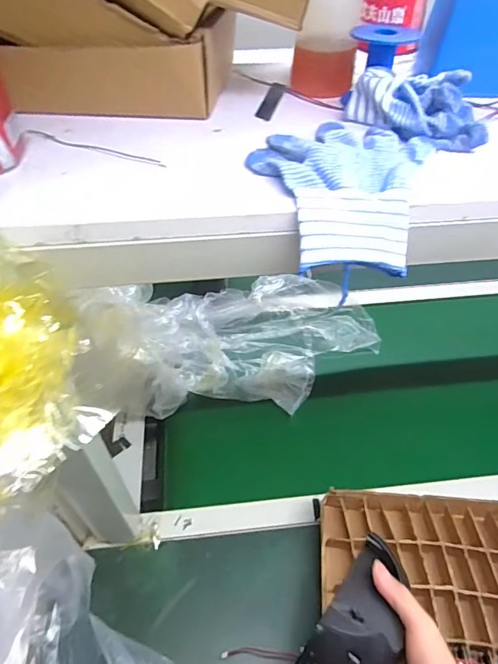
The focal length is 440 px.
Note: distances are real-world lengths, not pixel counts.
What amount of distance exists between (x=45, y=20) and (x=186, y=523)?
62.5 cm

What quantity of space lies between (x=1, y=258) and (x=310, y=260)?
0.207 metres

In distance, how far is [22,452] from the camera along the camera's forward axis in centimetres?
25.9

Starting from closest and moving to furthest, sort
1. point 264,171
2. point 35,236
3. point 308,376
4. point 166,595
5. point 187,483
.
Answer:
point 35,236
point 264,171
point 166,595
point 187,483
point 308,376

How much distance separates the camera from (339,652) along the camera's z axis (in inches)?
13.39

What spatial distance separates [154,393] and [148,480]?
7.41 inches

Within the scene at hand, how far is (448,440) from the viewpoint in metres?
0.917

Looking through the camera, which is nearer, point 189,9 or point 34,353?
point 34,353

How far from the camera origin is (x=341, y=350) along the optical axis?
2.893 feet

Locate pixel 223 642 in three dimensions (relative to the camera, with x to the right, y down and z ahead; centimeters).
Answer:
(-3.4, 40.6, 58.1)

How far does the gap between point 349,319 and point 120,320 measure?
471 mm

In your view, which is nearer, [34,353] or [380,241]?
[34,353]

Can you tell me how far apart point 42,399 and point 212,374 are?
57.2 cm

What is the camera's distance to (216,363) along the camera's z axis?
84.5 centimetres

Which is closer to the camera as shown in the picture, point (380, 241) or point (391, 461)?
point (380, 241)

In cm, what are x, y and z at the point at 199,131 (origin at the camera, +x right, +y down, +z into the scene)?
(-4.6, -18.5, 41.2)

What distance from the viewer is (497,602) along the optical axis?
549 mm

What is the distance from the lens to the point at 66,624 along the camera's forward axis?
1.855 ft

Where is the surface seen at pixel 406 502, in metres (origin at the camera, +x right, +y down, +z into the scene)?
(0.223, 0.241, 0.628)

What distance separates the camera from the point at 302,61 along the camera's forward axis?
0.462m

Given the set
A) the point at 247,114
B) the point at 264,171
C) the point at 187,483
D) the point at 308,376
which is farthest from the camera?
the point at 308,376

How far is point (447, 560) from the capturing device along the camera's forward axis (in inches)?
22.86

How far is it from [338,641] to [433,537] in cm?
31.6
